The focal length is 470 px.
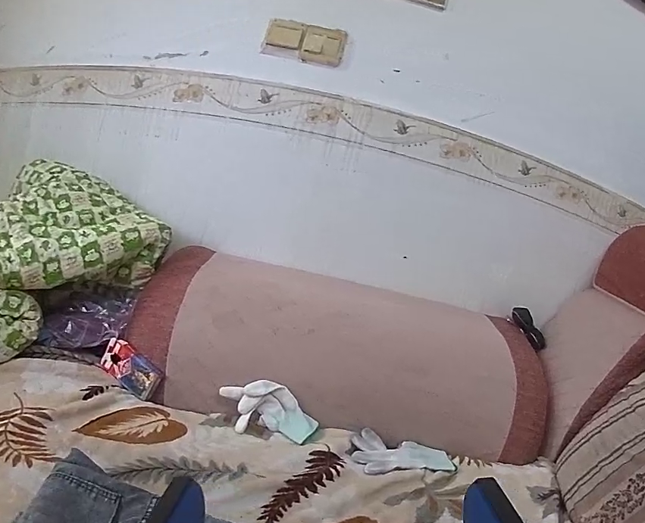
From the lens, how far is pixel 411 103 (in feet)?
3.239

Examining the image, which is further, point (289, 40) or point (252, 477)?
point (289, 40)

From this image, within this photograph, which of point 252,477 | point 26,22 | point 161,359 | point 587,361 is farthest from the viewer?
point 26,22

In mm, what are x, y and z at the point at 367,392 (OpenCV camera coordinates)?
(76, 220, 762)

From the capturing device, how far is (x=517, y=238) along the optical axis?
1031 mm

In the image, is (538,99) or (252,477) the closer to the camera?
(252,477)

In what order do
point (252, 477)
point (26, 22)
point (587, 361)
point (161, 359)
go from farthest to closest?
point (26, 22), point (587, 361), point (161, 359), point (252, 477)

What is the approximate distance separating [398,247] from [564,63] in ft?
2.091

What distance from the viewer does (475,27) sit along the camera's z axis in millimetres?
955

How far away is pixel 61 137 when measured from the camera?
986 mm

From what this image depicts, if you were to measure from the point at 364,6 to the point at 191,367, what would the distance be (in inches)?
33.48

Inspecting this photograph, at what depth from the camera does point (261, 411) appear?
2.380 feet

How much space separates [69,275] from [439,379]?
2.223ft

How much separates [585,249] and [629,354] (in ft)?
1.157

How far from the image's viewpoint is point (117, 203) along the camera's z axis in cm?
90.5

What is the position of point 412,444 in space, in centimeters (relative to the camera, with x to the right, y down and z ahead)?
(15.7, 31.2, 74.6)

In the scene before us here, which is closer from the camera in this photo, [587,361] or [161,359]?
[161,359]

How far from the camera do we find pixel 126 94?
97.5 centimetres

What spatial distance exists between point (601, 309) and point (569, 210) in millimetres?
256

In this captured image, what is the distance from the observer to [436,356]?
810 millimetres

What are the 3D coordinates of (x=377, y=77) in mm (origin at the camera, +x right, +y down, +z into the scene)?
(117, -415, 978)

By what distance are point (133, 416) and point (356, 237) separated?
602 millimetres

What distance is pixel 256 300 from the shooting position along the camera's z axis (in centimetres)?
82.1
